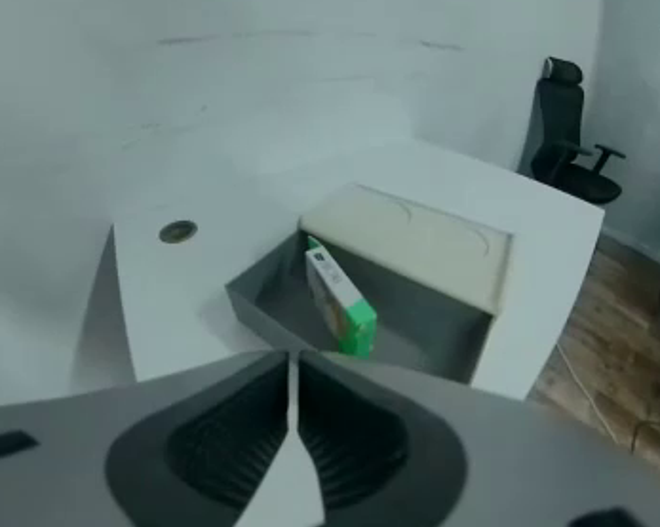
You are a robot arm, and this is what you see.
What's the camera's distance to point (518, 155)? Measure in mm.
1681mm
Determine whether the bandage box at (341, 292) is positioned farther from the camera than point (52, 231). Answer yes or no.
no
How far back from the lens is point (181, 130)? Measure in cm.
45cm
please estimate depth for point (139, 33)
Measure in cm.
31cm
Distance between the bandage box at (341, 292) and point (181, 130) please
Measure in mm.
436mm
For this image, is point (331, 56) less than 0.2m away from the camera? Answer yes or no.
no
